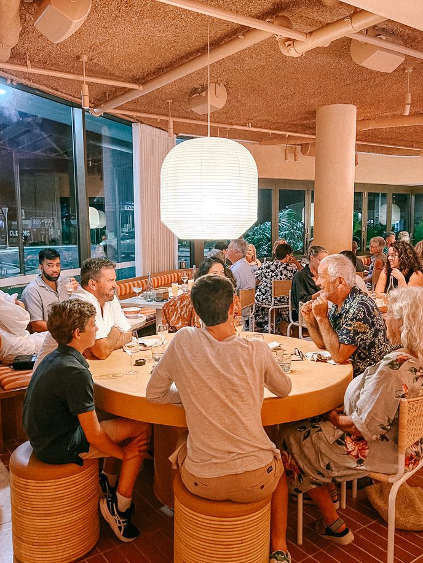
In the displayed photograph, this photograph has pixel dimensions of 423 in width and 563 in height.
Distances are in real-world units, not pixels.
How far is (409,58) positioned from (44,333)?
454 cm

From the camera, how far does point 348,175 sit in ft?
20.8

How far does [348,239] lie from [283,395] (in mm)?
4511

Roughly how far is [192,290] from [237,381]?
460 mm

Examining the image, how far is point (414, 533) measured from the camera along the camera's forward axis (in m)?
2.79

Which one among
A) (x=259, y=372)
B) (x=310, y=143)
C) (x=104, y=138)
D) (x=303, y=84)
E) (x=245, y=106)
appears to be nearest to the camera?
(x=259, y=372)

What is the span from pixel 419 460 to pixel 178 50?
13.2ft

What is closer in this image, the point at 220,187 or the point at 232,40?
the point at 220,187

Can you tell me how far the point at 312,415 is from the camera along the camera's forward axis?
255 centimetres

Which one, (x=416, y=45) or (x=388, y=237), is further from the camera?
(x=388, y=237)

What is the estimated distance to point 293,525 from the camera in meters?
2.88

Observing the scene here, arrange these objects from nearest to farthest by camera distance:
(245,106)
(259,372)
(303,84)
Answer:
(259,372) → (303,84) → (245,106)

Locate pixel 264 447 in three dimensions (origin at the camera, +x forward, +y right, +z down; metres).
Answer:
(2.24, 0.24, 0.77)

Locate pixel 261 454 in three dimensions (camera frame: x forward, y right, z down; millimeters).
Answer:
(2220, 231, 799)

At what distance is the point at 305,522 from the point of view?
2.93 m

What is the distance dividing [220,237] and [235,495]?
4.55 ft

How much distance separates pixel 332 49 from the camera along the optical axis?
14.9 ft

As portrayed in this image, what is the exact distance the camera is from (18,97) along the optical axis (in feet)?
20.2

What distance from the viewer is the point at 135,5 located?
11.6 ft

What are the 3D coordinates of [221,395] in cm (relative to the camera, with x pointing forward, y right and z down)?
(211, 4, 50)

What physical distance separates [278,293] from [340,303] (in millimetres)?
3372

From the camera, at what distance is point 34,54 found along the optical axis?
4.51 m

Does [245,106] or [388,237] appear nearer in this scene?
[245,106]
